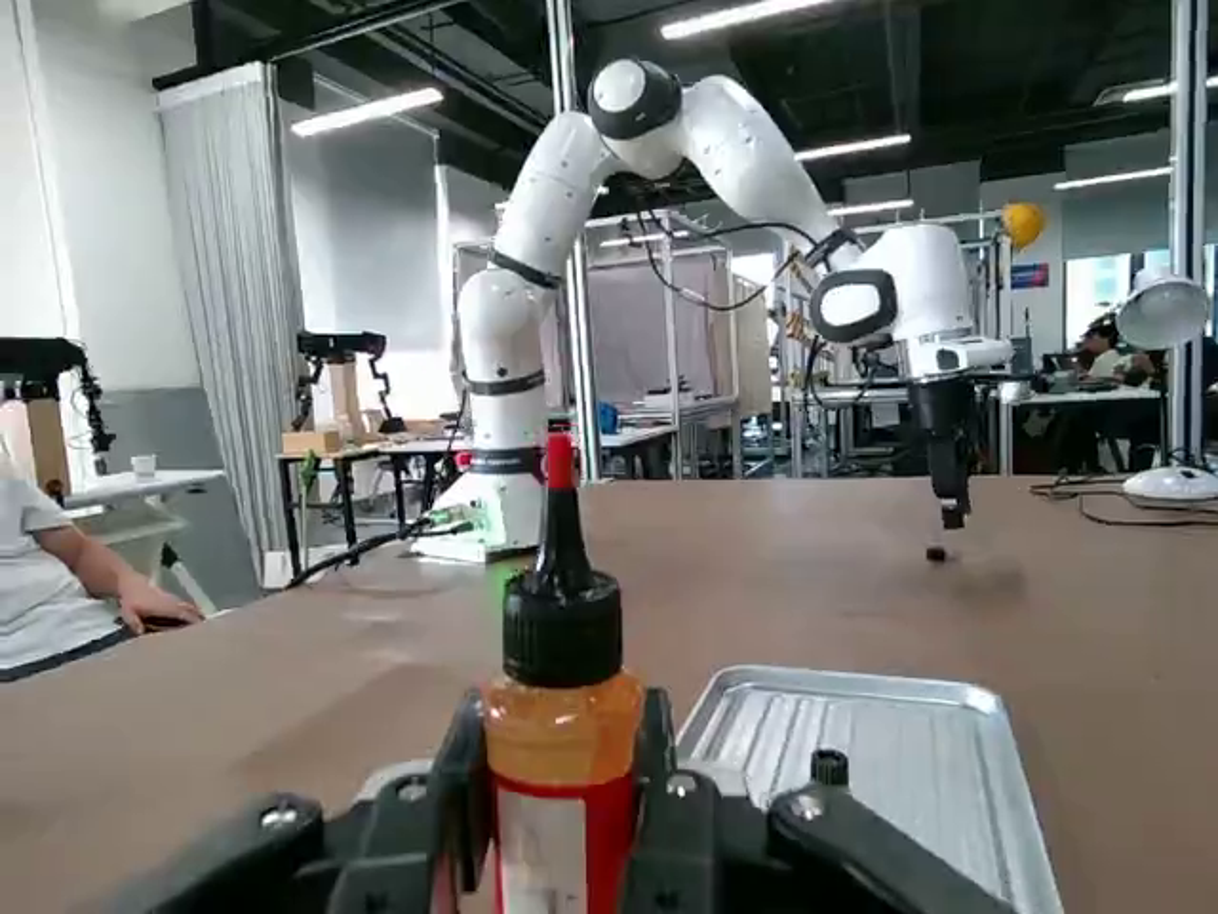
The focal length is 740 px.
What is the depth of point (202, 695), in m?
0.617
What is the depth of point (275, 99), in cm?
352.1
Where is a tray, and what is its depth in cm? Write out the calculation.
Pixel: (916, 760)
Opposite edges: (710, 682), (1036, 814)
Size in the image = √((1036 - 710)² + (814 - 682)²) = 352 px
True size ≈ 22.8 cm
Depth = focal length · true size / size in the image = 740 · 22.8 / 352 = 47.9 cm
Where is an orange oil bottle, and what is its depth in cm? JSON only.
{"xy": [554, 709], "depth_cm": 12.5}
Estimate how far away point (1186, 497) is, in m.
1.090
